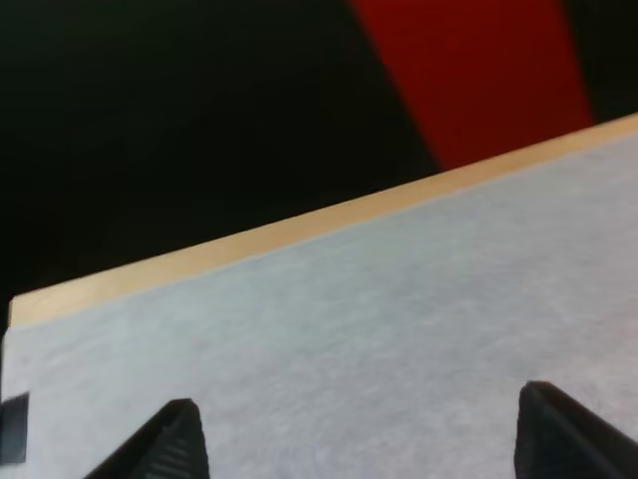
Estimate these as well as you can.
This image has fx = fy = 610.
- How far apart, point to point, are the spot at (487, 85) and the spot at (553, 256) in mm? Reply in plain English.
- distance from the spot at (487, 85) to the spot at (553, 256) is roughly 480mm
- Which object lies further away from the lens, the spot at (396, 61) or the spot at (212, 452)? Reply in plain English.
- Of the spot at (396, 61) and the spot at (212, 452), the camera is farther from the spot at (396, 61).
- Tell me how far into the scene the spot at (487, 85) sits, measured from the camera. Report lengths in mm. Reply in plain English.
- The depth of the spot at (487, 85) is 1004mm.
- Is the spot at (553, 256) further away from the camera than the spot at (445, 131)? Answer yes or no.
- no
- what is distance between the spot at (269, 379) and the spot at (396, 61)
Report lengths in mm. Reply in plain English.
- Between the spot at (269, 379) and the spot at (396, 61), the distance is 566mm.
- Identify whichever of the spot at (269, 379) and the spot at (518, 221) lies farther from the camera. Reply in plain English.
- Comparing how far the spot at (269, 379) and the spot at (518, 221) are from the camera, the farther is the spot at (518, 221).
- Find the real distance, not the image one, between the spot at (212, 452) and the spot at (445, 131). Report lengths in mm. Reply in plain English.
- As the crow flies, the spot at (212, 452) to the spot at (445, 131) is 709mm.
